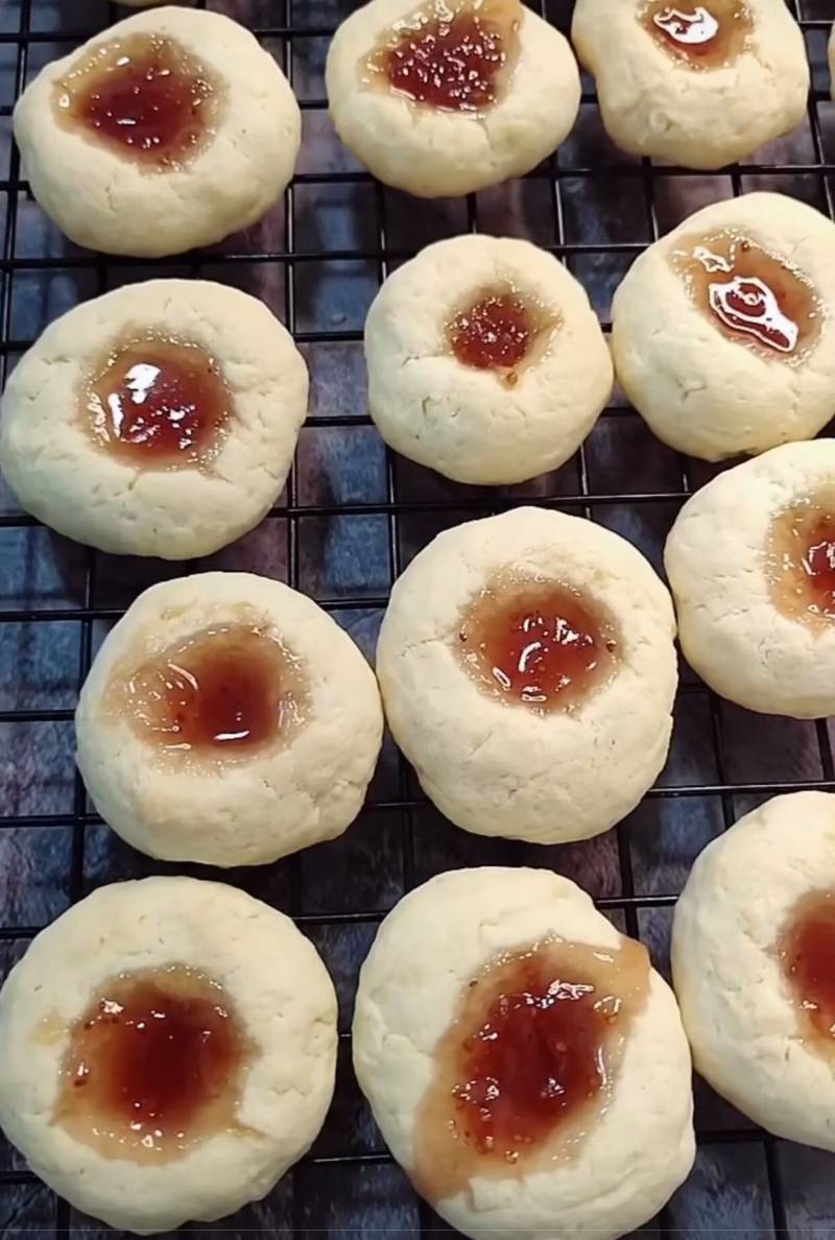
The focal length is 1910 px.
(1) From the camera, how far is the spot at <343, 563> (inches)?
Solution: I'd say 12.6 in.
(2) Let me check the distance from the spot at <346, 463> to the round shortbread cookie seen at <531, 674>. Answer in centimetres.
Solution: Best guess: 5.7 cm.
